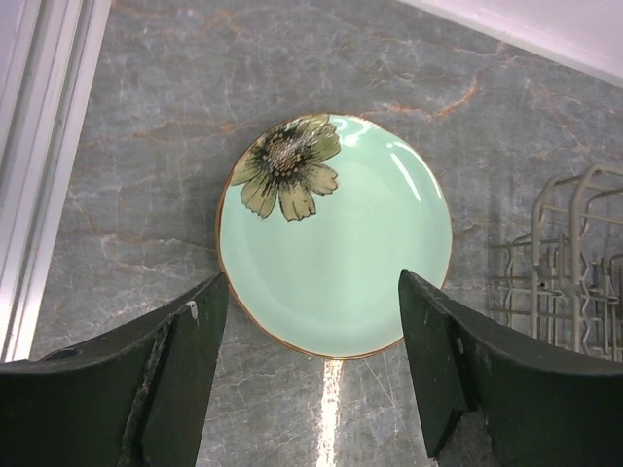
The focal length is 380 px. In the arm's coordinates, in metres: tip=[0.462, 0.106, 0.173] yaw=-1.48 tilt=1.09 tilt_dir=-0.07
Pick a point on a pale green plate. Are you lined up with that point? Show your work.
Pale green plate: at (332, 204)
Where the gripper would land, going straight down: (259, 295)
Error right in the image ≈ 0.059 m
Error up in the image ≈ 0.076 m
Image right, in the arm's axes = (cos(yaw), sin(yaw)) = (cos(-1.48), sin(-1.48)) = (0.091, -0.996)
Image up, in the arm's axes = (-sin(yaw), cos(yaw)) = (0.996, 0.091)
Move = error right × image right + error up × image up = 0.059 × (0.091, -0.996) + 0.076 × (0.996, 0.091) = (0.081, -0.052) m
Goal = tip + move = (0.462, 0.106) + (0.081, -0.052) = (0.543, 0.054) m
Distance to move = √(0.081² + (-0.052)²) = 0.096 m
Lined up (within 0.02 m)? 0.096 ≥ 0.02, so no
